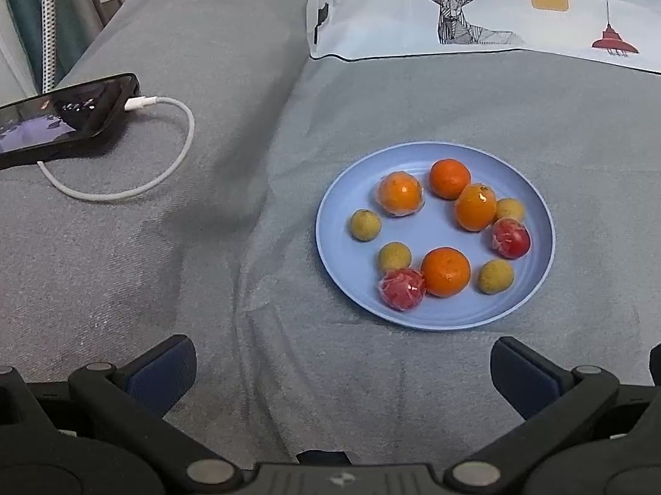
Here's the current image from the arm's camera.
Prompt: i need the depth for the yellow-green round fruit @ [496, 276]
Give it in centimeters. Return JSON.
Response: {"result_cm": 33.1}

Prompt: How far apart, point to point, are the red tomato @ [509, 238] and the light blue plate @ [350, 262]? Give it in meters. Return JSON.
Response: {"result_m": 0.131}

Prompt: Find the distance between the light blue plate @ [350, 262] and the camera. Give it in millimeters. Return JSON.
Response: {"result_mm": 368}

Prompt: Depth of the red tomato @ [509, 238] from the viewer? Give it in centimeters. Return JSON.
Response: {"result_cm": 34.7}

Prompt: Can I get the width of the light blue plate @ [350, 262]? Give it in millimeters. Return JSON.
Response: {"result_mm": 198}

